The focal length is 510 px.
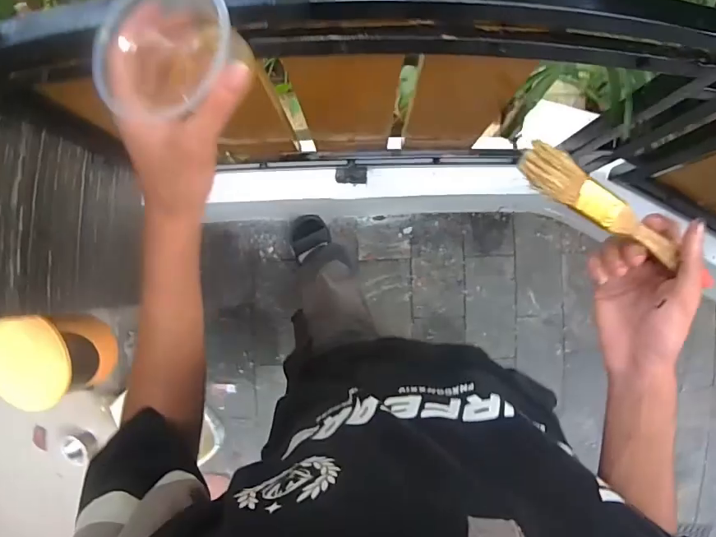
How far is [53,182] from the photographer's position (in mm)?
750

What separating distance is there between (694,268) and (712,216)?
884 millimetres

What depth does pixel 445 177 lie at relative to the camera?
3.747 ft

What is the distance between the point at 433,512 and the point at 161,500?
0.483 ft

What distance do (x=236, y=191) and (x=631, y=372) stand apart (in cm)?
97.8

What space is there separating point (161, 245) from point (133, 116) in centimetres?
8.7

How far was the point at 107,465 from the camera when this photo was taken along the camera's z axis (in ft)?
1.076

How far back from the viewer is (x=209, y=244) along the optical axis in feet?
4.991

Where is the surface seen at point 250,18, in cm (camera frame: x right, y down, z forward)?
(-10.7, -24.3, 44.5)

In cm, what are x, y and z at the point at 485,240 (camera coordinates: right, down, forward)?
(36.6, -8.0, 142.5)

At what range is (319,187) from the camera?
1134mm

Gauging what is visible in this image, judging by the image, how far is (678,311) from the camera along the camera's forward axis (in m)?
0.303

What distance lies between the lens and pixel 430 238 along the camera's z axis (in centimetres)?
143.8

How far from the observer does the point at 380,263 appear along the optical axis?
1437mm

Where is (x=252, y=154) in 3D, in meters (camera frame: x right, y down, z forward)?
(-0.203, -0.215, 0.936)

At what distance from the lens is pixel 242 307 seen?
1.448 m

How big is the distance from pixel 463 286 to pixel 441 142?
54.6cm
